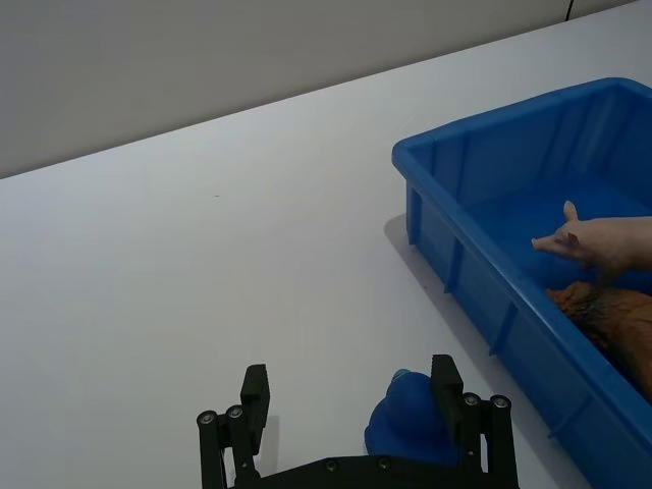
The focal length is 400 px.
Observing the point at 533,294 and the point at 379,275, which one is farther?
the point at 379,275

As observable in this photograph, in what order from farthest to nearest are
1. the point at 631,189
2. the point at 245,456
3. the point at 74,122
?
the point at 74,122 → the point at 631,189 → the point at 245,456

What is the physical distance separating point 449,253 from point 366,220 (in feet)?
0.28

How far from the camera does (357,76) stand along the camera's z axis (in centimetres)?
46.6

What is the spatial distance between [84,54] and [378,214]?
294 millimetres

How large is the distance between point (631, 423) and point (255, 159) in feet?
1.02

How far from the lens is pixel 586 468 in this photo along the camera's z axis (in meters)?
0.17

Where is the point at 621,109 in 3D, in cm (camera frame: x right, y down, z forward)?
(19.5, -8.6, 26.4)

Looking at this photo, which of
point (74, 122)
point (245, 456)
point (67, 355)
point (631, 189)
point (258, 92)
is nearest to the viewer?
point (245, 456)

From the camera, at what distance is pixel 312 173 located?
337 millimetres

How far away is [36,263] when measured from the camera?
289 millimetres

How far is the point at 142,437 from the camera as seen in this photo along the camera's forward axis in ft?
0.66

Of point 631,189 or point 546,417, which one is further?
point 631,189

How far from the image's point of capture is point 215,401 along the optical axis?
212 mm

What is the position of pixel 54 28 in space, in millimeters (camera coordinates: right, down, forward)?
(-226, -175, 329)

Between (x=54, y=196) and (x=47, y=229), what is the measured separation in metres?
0.04

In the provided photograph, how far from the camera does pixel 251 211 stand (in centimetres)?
31.0

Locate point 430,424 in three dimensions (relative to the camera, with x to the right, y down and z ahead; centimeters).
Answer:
(4.2, 7.6, 16.4)

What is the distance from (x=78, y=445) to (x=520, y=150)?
30.9 centimetres

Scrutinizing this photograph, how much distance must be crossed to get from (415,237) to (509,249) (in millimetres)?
60

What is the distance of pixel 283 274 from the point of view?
26.6cm

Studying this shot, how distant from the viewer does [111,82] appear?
0.37 meters

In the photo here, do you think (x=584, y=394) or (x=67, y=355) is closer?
(x=584, y=394)
